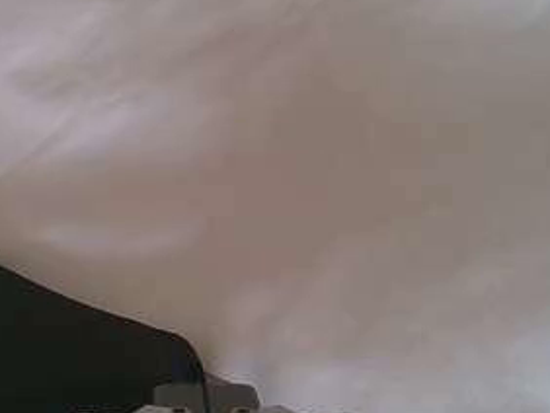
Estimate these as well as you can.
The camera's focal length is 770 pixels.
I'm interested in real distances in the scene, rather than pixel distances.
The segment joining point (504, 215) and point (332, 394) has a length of 7 centimeters.
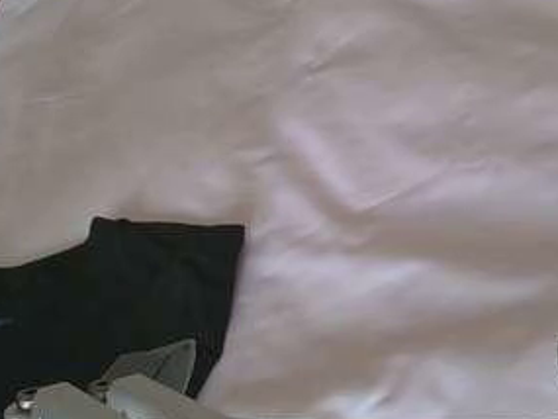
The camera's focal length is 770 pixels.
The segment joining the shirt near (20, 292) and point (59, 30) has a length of 54 centimeters.
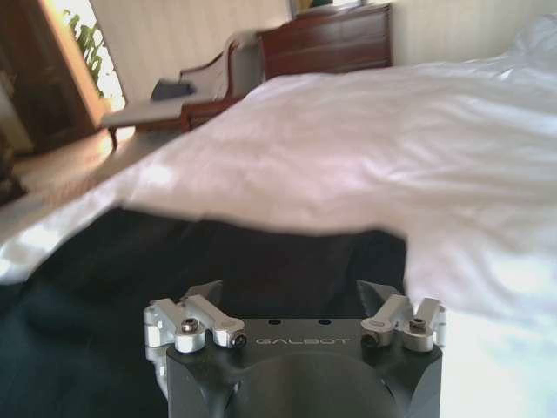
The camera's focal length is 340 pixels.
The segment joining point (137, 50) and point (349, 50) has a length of 251 centimeters.
